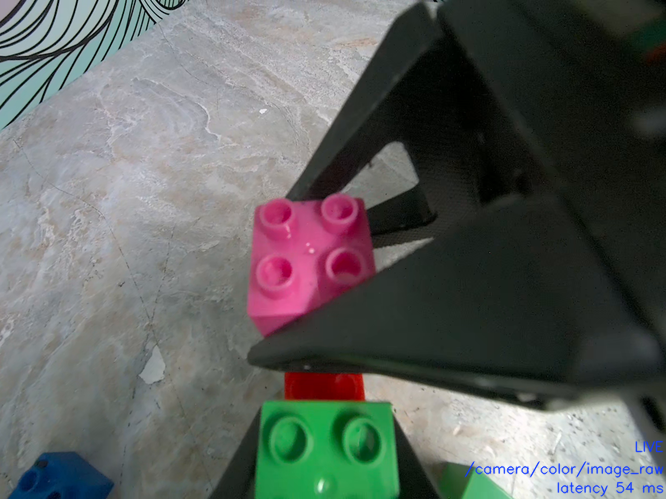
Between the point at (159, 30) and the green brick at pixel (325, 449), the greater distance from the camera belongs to the point at (159, 30).
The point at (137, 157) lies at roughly 26 centimetres from the camera.
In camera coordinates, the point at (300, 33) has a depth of 38 centimetres.
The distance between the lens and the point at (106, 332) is 18 centimetres.
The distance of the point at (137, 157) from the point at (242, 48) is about 20 centimetres.
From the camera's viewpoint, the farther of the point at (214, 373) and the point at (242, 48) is the point at (242, 48).
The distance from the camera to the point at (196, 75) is 33 centimetres.
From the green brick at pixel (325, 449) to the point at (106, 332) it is 19 centimetres.
